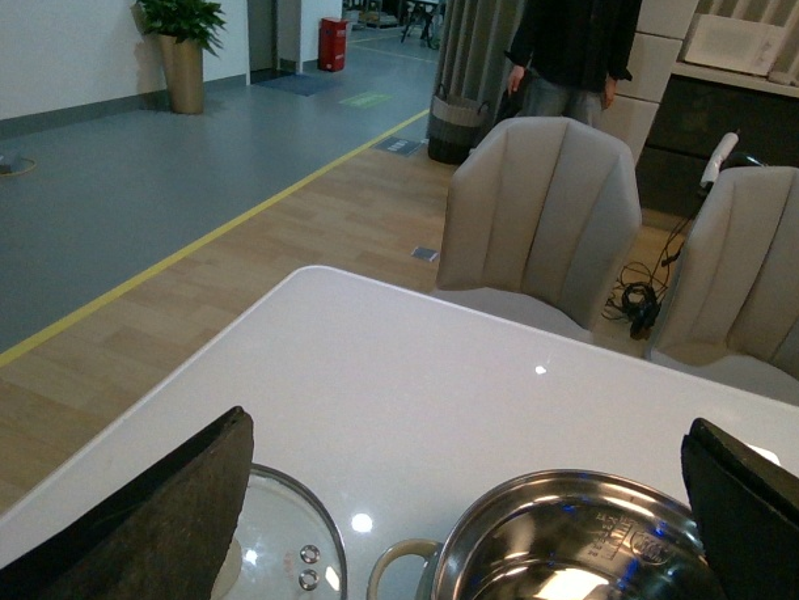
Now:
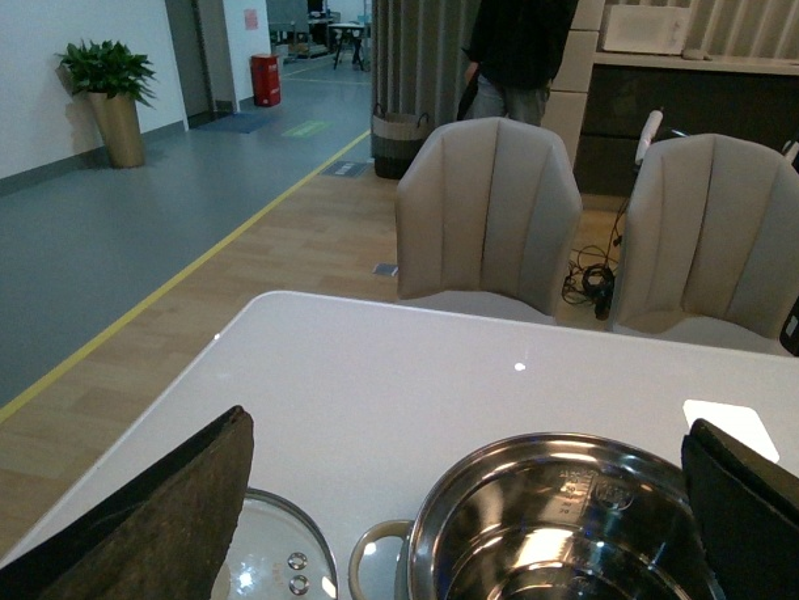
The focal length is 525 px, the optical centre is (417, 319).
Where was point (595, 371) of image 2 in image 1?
[635, 401]
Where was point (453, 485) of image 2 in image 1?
[488, 509]
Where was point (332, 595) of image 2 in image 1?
[338, 592]
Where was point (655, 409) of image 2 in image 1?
hidden
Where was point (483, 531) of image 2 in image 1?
[508, 557]
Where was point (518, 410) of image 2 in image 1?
[551, 430]
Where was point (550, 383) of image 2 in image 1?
[588, 406]
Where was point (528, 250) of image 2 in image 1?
[576, 260]
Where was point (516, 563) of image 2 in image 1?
[536, 597]
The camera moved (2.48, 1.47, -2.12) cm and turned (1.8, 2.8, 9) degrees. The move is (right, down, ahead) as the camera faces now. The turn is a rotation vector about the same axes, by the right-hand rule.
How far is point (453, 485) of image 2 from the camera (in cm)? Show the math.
Match in image 1: (488, 509)
Lens distortion: small
Without the rotation = (488, 509) rotated by (-1.8, -2.8, -9) degrees = (493, 515)
Shift in x = 493 - 453 = 40 px
Pixels from centre = 493 - 417 = 76 px
Depth = (focal length · move right - pixels from centre · move ahead) / shift = (525 · 2.48 - 76 · (-2.12)) / 40 = (1302 - (-161.12)) / 40 = 1463.12 / 40 = 36.6 cm
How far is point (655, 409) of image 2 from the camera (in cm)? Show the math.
Match in image 1: hidden, so can't triangulate
Depth by eye ≈ 64.8 cm
